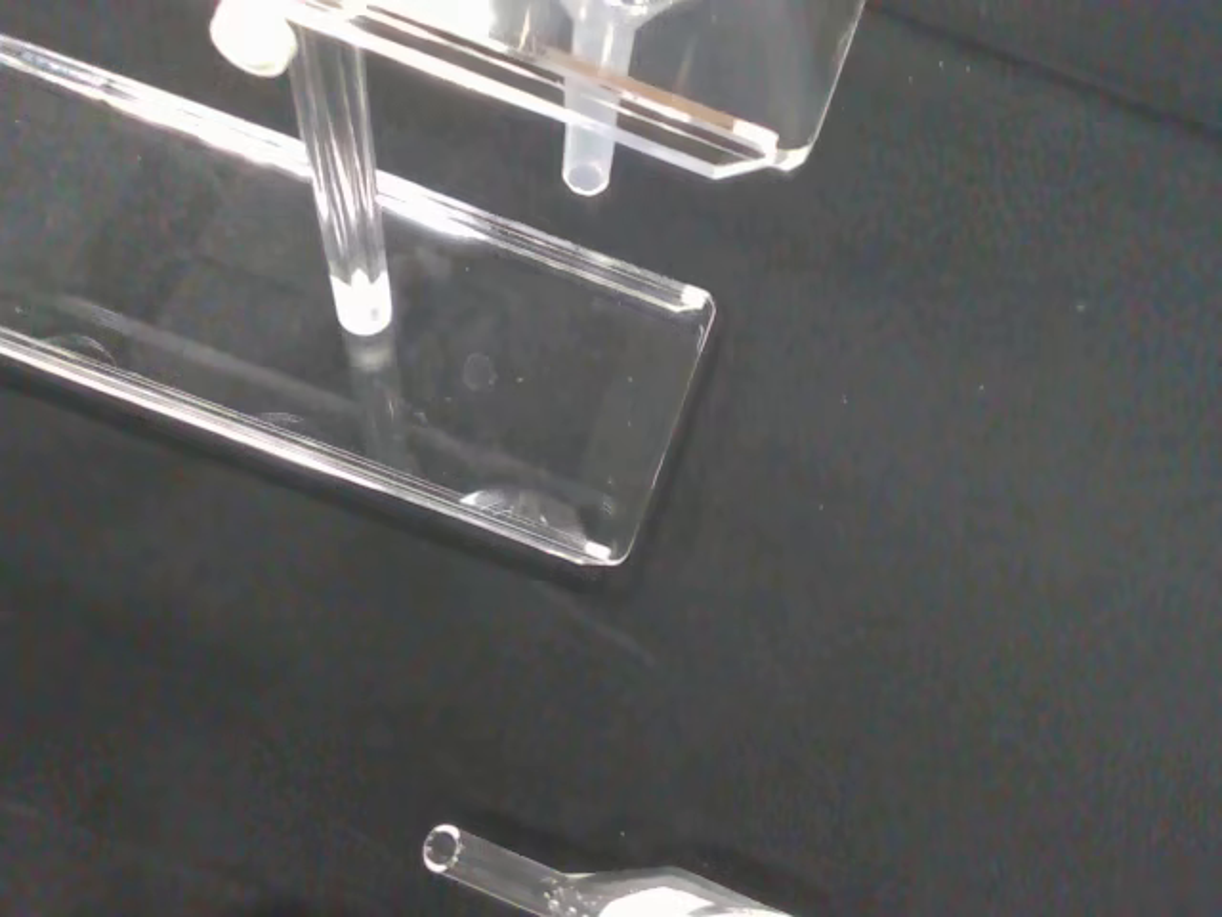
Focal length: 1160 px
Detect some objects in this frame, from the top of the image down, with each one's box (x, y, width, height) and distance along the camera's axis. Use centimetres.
translucent plastic funnel: [563, 0, 119, 197]; 18.2 cm
clear acrylic stand: [0, 38, 714, 527]; 35.7 cm

